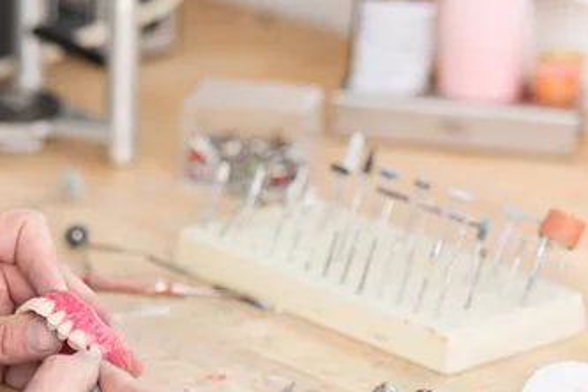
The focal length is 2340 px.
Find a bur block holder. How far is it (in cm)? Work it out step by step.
Position in the image: (376, 299)
Opposite edges: (179, 239), (581, 331)
Span in the image = sqrt((581 - 179)^2 + (331 - 239)^2) = 412 px
True span ≈ 24.1 cm
Depth = focal length * true span / span in the image = 2340 * 24.1 / 412 = 136.9 cm
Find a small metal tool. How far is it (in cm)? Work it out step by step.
Position in the image: (87, 244)
Opposite edges: (64, 235), (272, 304)
Span in the image = sqrt((272 - 64)^2 + (304 - 235)^2) = 219 px
True span ≈ 13.7 cm
Depth = focal length * true span / span in the image = 2340 * 13.7 / 219 = 146.4 cm
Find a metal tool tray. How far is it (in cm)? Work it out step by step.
Position in the image: (458, 124)
Opposite edges: (329, 113), (581, 133)
Span in the image = sqrt((581 - 329)^2 + (133 - 113)^2) = 253 px
True span ≈ 17.6 cm
Depth = focal length * true span / span in the image = 2340 * 17.6 / 253 = 162.8 cm
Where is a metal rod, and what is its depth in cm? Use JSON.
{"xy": [120, 64], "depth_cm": 160.3}
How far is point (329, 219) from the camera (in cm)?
145.3
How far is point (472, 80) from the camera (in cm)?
164.7
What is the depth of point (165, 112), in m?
1.713
